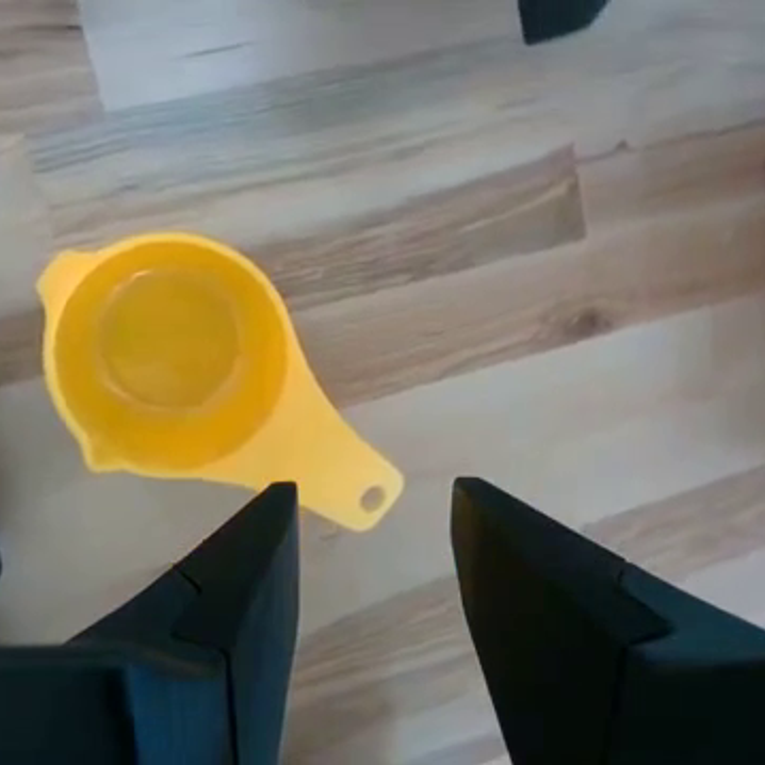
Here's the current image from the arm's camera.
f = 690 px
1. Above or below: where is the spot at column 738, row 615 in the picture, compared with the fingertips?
Below.
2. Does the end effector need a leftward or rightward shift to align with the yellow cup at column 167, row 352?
Left.
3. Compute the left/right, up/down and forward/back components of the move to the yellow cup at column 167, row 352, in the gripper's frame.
Left 66 mm; down 22 mm; forward 158 mm.
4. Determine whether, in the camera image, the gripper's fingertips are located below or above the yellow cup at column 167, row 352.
Below.
